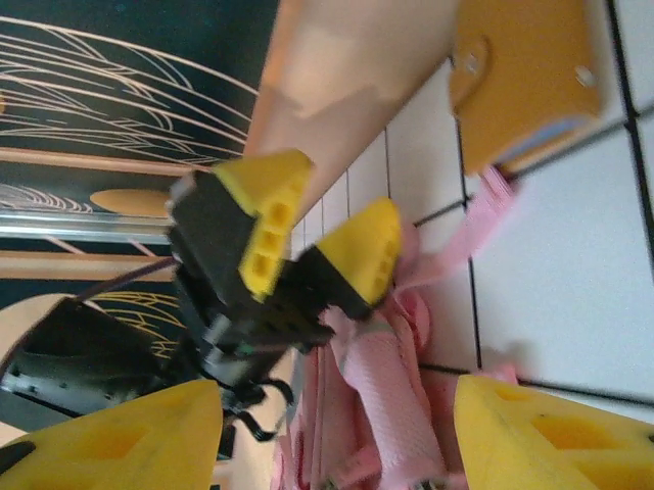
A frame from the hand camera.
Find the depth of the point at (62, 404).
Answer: 225mm
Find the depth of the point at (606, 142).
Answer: 155mm
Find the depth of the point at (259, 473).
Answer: 709mm
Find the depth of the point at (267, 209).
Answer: 162mm
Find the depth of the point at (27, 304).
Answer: 658mm
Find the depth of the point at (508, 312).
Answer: 202mm
